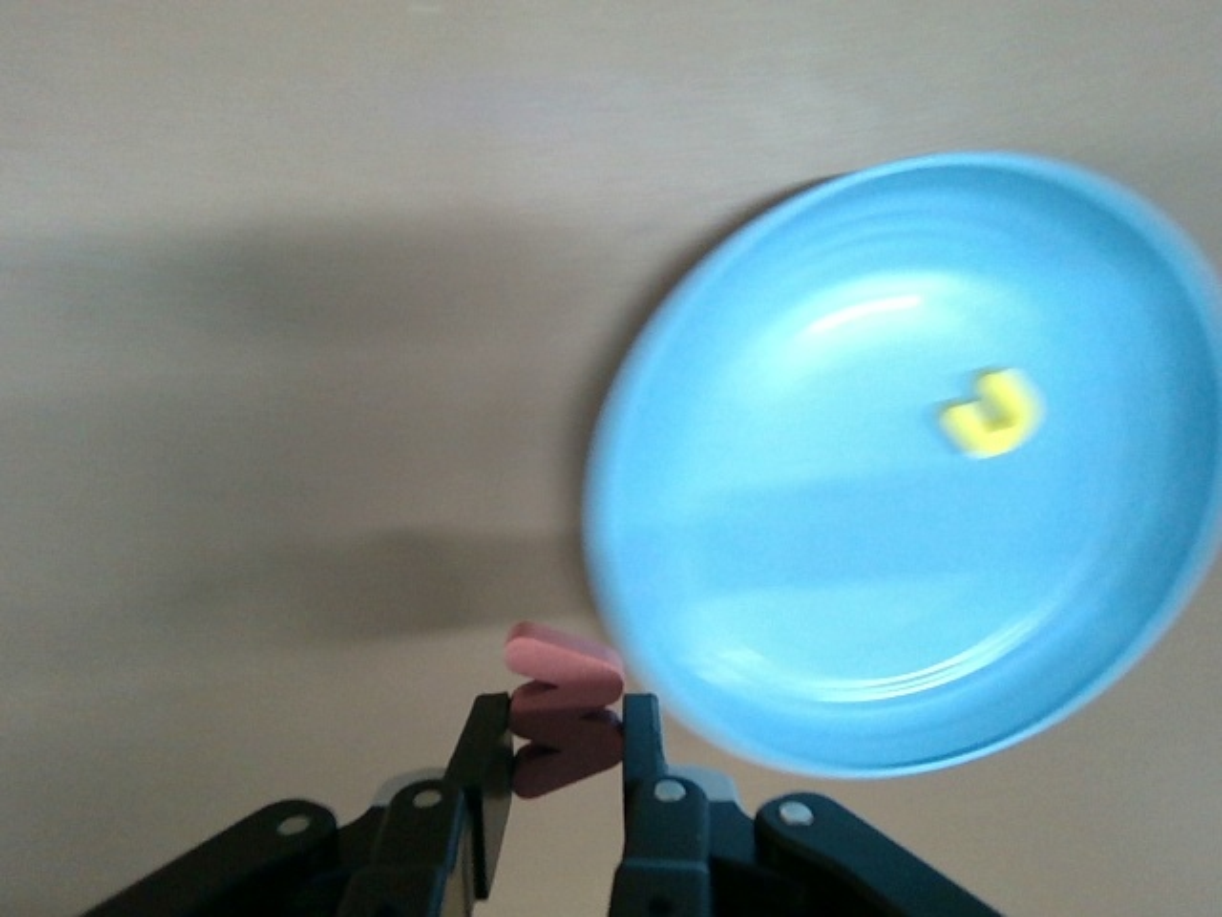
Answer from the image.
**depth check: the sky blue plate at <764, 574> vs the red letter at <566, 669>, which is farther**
the sky blue plate

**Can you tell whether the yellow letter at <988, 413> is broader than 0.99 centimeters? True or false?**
true

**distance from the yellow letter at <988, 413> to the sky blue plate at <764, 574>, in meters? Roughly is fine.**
0.09 meters

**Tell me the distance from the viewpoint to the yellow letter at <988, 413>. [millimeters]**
229 millimeters

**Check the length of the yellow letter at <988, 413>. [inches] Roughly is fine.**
1 inch

